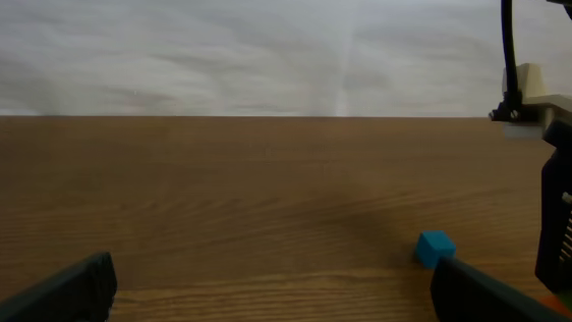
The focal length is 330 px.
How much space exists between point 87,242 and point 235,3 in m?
0.426

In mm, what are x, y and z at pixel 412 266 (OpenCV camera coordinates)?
(131, 109, 351)

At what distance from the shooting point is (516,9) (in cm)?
64.5

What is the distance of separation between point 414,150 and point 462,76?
243 mm

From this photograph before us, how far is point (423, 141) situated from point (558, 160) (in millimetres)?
435

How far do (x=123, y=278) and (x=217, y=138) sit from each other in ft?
0.981

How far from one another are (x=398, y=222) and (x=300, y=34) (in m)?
0.371

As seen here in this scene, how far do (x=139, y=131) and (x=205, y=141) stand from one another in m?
0.117

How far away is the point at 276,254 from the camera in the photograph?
13.58 inches

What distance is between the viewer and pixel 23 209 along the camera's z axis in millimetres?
362

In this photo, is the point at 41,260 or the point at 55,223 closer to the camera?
the point at 41,260

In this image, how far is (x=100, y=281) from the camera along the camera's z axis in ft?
0.295

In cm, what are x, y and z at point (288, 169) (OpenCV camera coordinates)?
(0.3, 1.3, 49.2)

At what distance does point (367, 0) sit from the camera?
0.584 metres

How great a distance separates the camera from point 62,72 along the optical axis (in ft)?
1.785

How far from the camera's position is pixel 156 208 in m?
0.389

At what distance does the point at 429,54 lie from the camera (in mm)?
661

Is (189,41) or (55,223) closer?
(55,223)

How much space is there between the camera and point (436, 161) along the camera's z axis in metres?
0.560

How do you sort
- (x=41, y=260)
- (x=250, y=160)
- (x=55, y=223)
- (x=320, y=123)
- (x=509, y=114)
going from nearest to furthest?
(x=509, y=114)
(x=41, y=260)
(x=55, y=223)
(x=250, y=160)
(x=320, y=123)

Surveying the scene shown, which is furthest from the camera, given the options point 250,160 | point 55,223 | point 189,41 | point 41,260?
point 189,41

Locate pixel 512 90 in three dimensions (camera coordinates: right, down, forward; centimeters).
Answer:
(16.5, -5.2, 24.6)

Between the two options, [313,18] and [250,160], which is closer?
[250,160]
